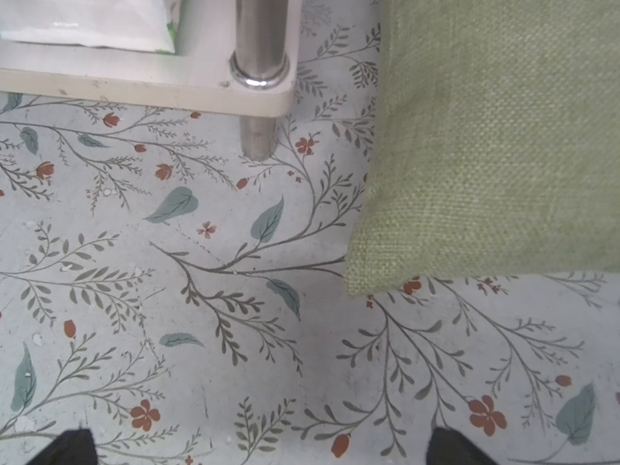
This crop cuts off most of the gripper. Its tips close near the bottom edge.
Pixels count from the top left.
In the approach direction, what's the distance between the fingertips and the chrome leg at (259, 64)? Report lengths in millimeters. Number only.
133
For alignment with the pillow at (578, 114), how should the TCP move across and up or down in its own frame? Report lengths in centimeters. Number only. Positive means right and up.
[11.2, 7.0]
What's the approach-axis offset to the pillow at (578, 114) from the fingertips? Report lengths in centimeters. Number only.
7.3
